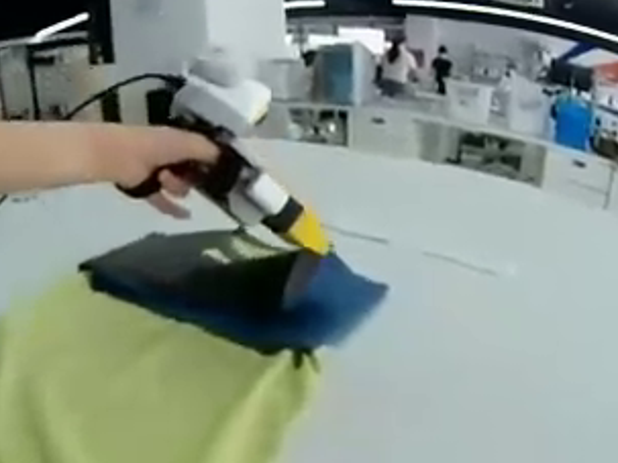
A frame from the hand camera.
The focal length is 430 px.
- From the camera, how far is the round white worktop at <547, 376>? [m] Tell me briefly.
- Approximately 0.34 metres.
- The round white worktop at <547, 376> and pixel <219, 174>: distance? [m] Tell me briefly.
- They're about 0.33 metres apart.
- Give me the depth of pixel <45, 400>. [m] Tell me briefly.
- Its depth is about 0.27 metres.
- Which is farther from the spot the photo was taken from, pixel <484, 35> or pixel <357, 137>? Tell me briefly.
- That's pixel <484, 35>.
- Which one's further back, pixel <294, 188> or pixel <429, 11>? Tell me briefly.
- Pixel <429, 11>, I'd say.
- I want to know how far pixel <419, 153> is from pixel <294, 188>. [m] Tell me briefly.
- Just about 1.90 metres.
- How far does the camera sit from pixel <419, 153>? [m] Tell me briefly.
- About 2.55 metres.
